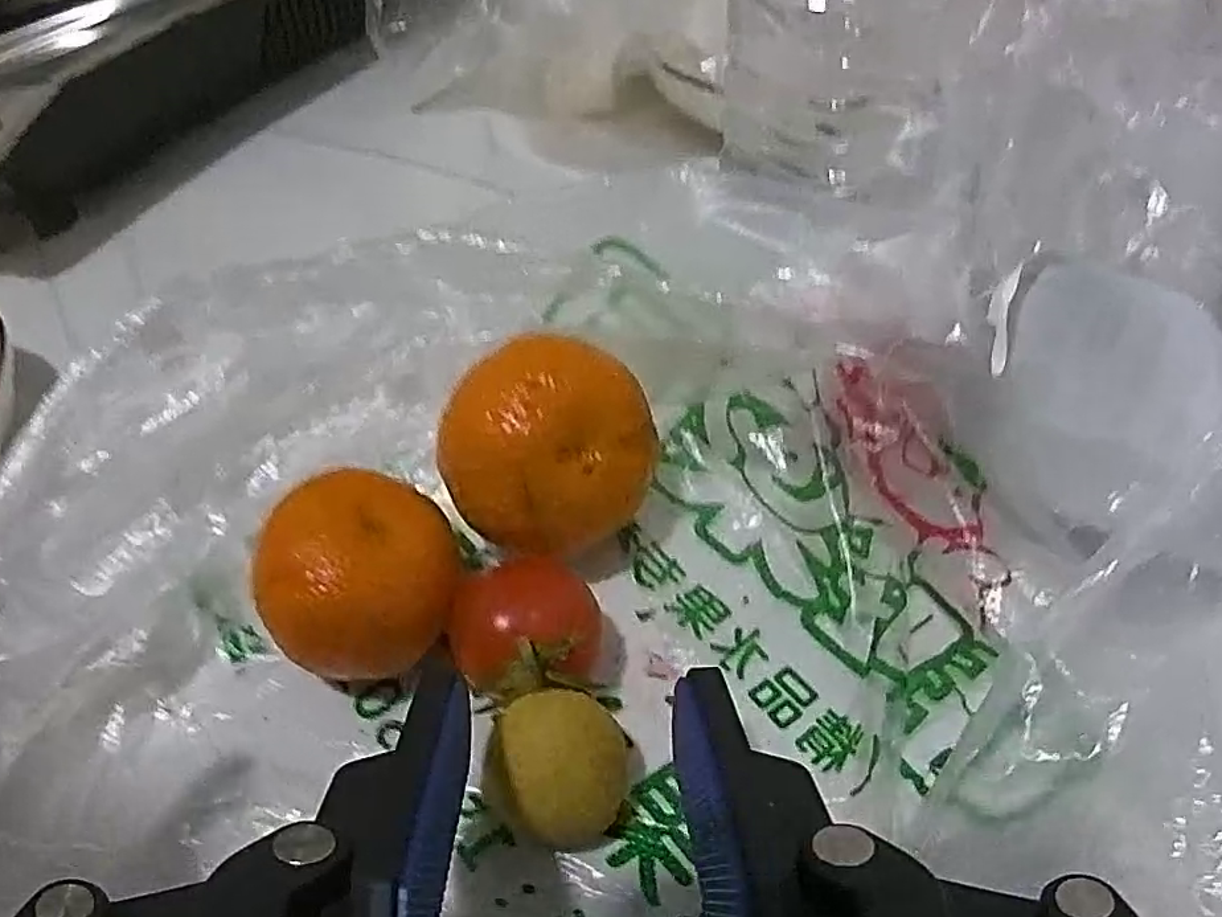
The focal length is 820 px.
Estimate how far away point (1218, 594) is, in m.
0.120
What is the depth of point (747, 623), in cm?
16.2
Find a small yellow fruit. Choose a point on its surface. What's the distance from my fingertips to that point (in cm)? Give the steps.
Where the fingertips would meet: pixel (575, 702), depth ≈ 12.9 cm
Small yellow fruit: pixel (556, 766), depth ≈ 12.5 cm
Forward = object depth − fingertip depth = 12.5 − 12.9 = -0.4 cm
Right of the fingertips ≈ -0.3 cm
Down from the fingertips ≈ 1.0 cm
Total distance = √(forward² + right² + down²) = √((-0.4)² + (-0.3)² + 1.0²) = 1.1 cm
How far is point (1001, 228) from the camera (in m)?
0.135
